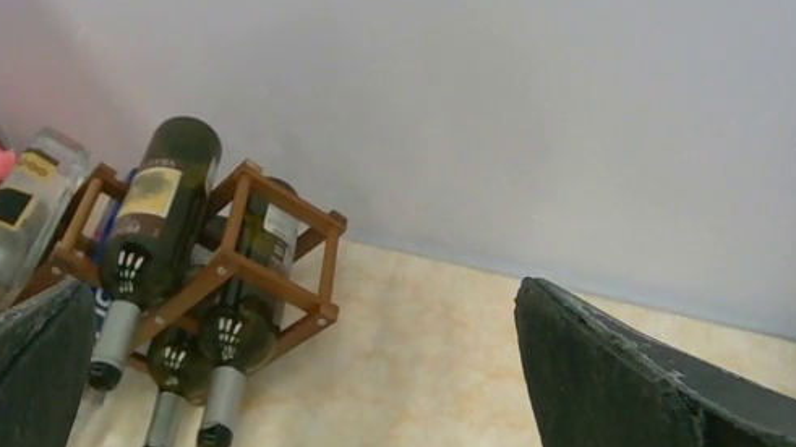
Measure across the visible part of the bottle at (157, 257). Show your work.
Real size ≈ 6.7 cm
Edges: (109, 241), (185, 267)
Size in pixels = √((185 - 109)² + (267 - 241)²) = 80 px
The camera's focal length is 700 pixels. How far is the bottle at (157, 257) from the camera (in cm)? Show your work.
Depth = focal length · real size / size in pixels = 700 · 6.7 / 80 = 58.6 cm
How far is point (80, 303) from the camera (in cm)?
13.7
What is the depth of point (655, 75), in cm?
62.3
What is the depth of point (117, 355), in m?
0.539
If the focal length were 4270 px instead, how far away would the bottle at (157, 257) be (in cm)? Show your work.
Depth = focal length · real size / size in pixels = 4270 · 6.7 / 80 = 357.6 cm
